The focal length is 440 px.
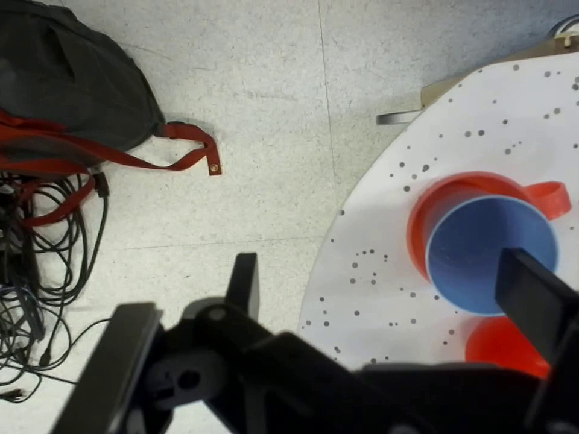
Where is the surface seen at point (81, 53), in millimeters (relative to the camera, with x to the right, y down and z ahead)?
(-301, -238, 653)

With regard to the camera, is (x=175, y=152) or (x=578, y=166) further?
(x=175, y=152)

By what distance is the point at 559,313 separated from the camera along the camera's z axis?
0.113 m

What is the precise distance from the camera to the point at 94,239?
920mm

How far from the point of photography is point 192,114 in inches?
32.46

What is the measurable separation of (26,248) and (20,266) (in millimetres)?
41

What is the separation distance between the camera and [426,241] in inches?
6.81

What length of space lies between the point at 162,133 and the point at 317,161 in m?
0.289

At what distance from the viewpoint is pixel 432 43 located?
0.723 m

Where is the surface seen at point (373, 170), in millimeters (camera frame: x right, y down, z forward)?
(45, -25, 235)

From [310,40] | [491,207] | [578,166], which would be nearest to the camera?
[491,207]

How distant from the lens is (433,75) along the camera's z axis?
2.404 feet

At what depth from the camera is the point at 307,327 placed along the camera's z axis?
0.261 meters

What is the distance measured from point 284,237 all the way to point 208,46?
0.372 metres

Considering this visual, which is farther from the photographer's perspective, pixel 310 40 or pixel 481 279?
pixel 310 40

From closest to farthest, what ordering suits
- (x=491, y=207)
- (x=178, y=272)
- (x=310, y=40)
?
(x=491, y=207)
(x=310, y=40)
(x=178, y=272)

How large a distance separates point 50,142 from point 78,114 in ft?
0.188

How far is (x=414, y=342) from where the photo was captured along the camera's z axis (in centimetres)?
25.2

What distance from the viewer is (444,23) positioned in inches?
28.12

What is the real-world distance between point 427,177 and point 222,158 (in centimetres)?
63.9

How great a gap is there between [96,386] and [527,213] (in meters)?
0.147

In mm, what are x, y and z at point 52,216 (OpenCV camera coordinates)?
(-471, -2, 900)

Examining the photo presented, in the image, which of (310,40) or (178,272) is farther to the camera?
(178,272)
